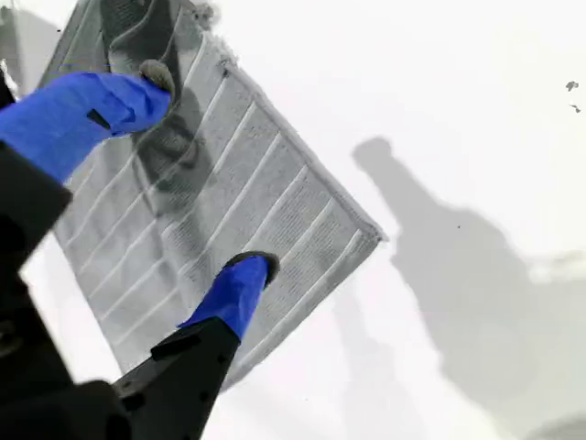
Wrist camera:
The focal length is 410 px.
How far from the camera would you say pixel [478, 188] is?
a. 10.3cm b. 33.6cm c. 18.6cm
c
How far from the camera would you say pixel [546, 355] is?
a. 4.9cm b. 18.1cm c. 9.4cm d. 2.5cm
b
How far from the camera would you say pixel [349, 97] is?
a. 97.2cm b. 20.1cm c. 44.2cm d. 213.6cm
b
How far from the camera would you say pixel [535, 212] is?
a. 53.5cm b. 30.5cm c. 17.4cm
c
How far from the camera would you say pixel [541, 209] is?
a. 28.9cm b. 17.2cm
b
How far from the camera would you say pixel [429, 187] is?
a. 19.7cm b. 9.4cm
a
